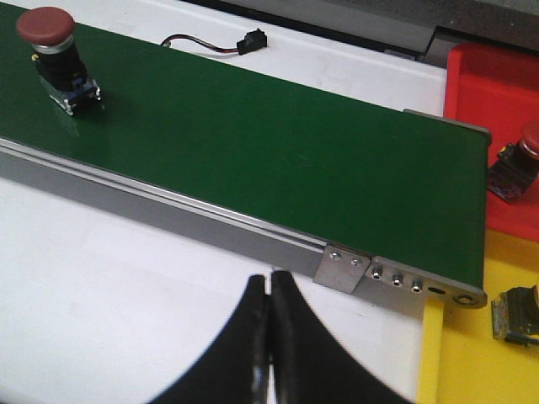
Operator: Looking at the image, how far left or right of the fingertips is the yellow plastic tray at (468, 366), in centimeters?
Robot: Right: 14.9 cm
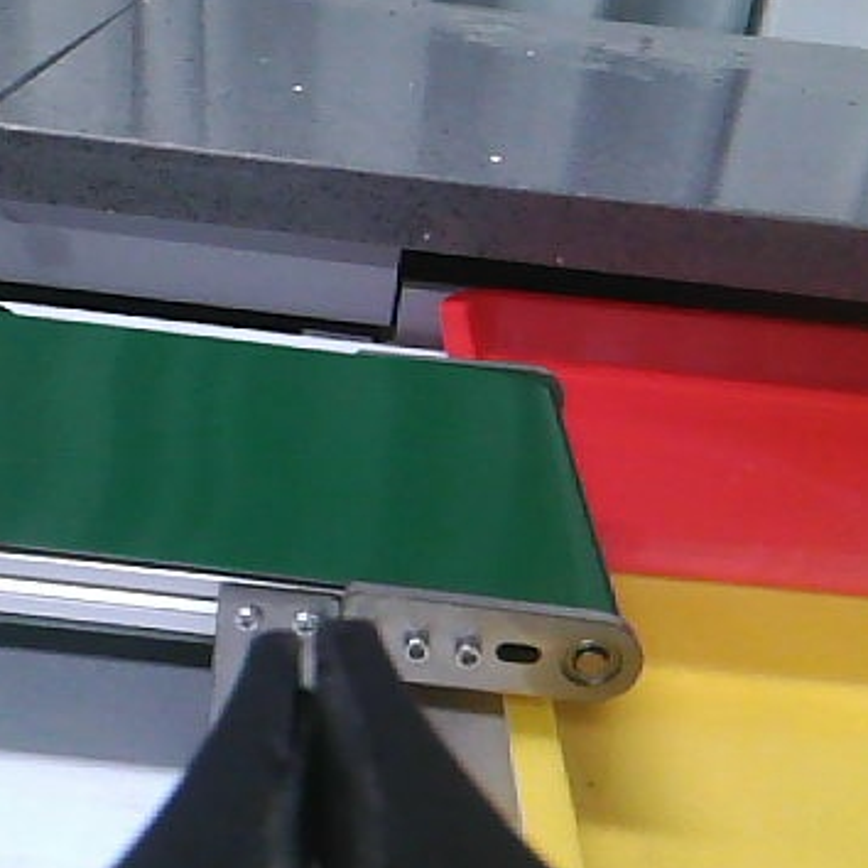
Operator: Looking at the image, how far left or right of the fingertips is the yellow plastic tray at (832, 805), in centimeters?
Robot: Right: 15.2 cm
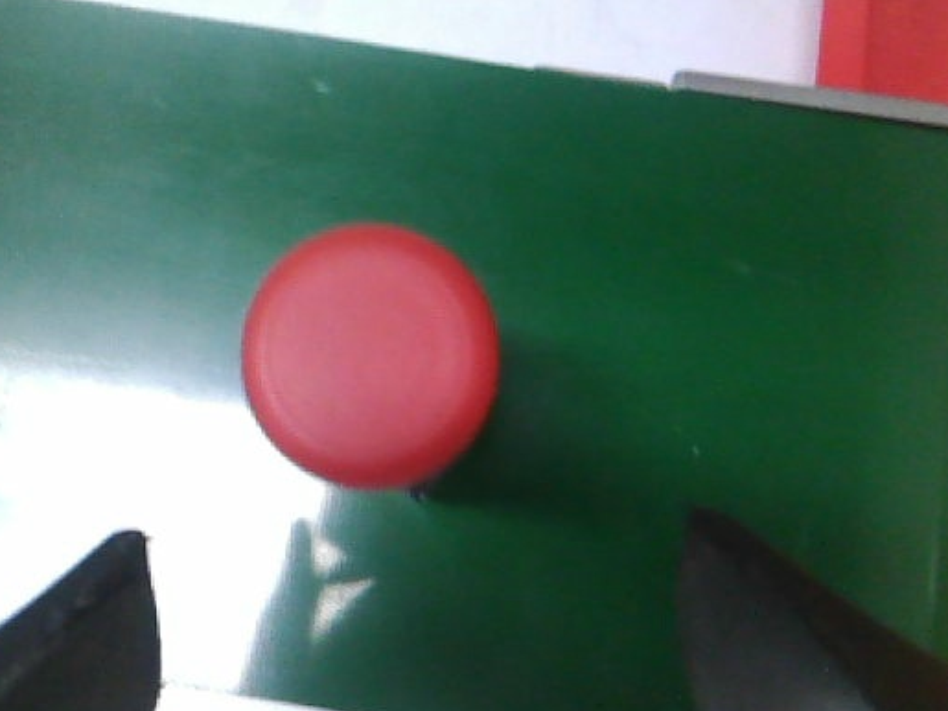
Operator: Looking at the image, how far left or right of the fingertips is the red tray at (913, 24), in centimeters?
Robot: Right: 15.4 cm
